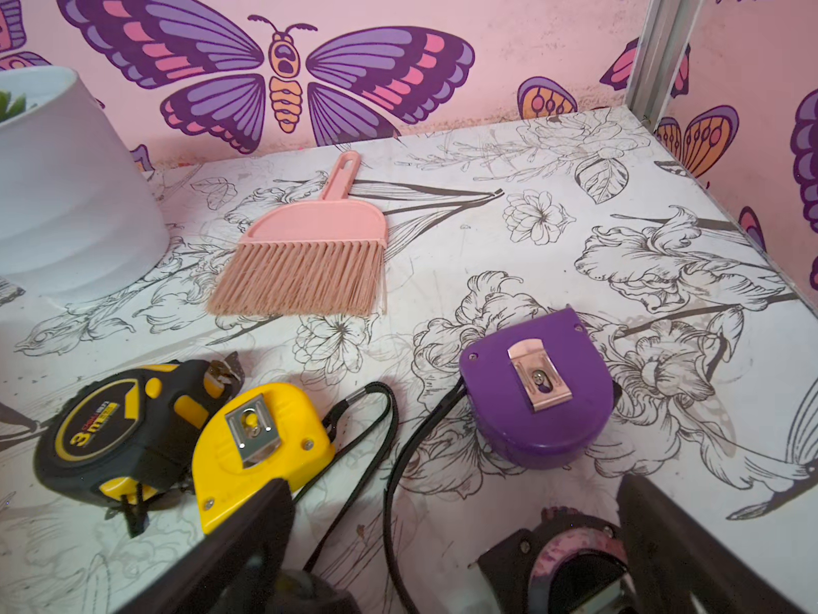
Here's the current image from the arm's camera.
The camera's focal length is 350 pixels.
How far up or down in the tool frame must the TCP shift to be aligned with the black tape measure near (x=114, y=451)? Shift 37 millimetres down.
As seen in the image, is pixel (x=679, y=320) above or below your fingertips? In the image, pixel (x=679, y=320) is above the fingertips.
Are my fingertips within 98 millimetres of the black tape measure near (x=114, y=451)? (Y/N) N
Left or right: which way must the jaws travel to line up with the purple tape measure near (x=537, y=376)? Pretty sure it's right.
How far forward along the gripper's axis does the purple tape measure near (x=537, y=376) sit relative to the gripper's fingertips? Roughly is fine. 69 millimetres along the approach axis.
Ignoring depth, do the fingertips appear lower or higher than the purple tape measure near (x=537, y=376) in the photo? The fingertips are lower in the photo.
